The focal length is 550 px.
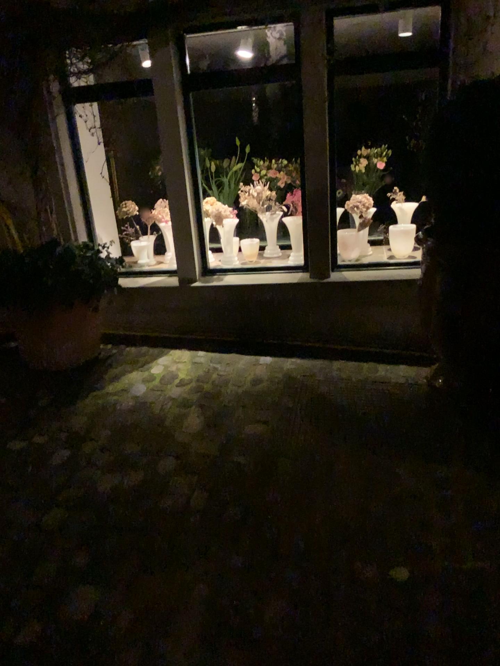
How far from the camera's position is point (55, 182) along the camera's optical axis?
10.9 feet

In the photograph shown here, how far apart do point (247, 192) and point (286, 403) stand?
1756mm

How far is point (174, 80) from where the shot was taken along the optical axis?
3.08 metres

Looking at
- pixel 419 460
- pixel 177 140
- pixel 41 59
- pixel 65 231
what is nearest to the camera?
pixel 419 460

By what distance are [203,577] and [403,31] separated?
2815 mm

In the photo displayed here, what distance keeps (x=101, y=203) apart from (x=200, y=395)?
71.3 inches

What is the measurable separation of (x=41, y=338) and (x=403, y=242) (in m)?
2.23

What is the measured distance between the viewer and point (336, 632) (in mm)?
1497

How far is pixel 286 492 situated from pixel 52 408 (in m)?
1.29

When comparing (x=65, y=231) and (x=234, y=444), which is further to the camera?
(x=65, y=231)

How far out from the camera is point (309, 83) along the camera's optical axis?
9.90 feet

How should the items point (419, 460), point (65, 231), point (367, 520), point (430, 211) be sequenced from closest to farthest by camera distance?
point (367, 520) → point (419, 460) → point (430, 211) → point (65, 231)

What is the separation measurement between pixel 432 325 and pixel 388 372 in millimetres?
450

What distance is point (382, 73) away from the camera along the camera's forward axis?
2992 mm

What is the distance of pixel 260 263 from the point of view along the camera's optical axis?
349 cm

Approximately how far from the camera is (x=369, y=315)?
3250 millimetres

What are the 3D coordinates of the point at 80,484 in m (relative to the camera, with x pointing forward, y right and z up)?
(2.14, -0.65, -0.61)

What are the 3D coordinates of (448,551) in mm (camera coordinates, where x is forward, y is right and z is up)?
(1783, 641, -728)

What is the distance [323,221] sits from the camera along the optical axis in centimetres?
328

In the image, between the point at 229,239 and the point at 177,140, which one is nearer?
the point at 177,140

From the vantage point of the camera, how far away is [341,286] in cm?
323

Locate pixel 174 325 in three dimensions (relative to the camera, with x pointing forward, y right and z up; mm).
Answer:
(3467, -466, 3)

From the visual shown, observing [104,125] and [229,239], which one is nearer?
[104,125]
